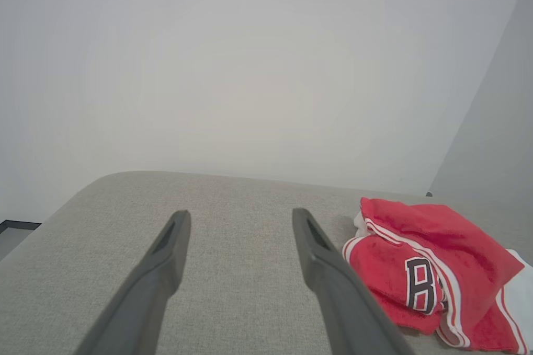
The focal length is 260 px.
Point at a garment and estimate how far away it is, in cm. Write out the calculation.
Position in the image: (439, 270)
Opposite edges: (442, 340), (485, 233)
Span in pixels = √((485 − 442)² + (340 − 233)²) = 115 px
Physical span ≈ 11.8 cm
Depth = focal length × physical span / span in pixels = 260 × 11.8 / 115 = 26.7 cm
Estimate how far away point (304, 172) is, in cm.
76.4
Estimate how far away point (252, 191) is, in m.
0.487
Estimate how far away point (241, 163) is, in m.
0.753
